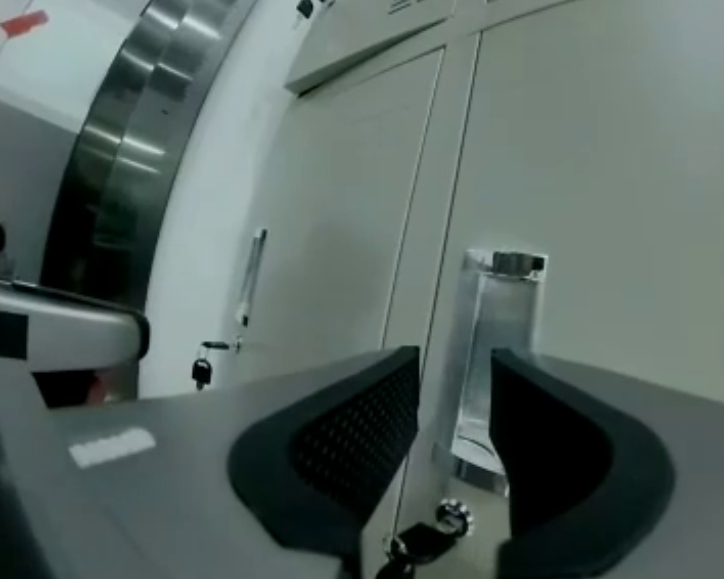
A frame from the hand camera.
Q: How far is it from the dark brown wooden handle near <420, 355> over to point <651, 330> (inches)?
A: I can't find the dark brown wooden handle in this picture.
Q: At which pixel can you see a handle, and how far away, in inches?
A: <495, 297>, 5.1 inches
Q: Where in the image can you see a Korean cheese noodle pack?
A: I don't see the Korean cheese noodle pack anywhere in the frame.
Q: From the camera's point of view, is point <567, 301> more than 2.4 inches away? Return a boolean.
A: True
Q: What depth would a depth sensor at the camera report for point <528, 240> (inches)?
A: Approx. 4.7 inches.
